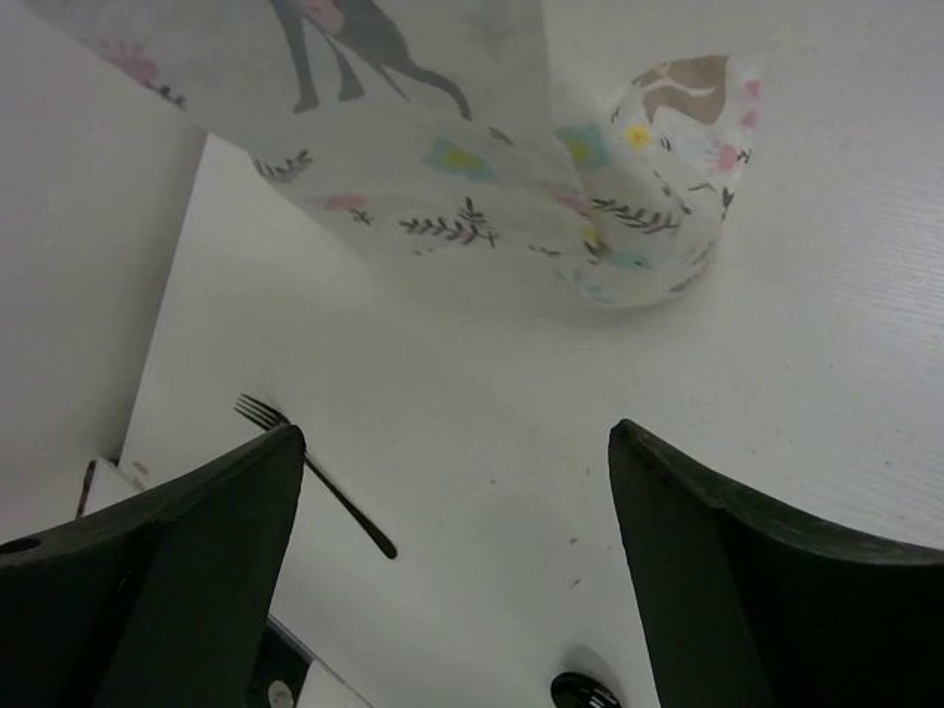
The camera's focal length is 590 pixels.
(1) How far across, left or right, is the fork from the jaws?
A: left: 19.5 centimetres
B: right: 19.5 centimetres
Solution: A
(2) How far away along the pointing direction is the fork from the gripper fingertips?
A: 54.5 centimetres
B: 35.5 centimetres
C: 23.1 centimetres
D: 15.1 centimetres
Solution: C
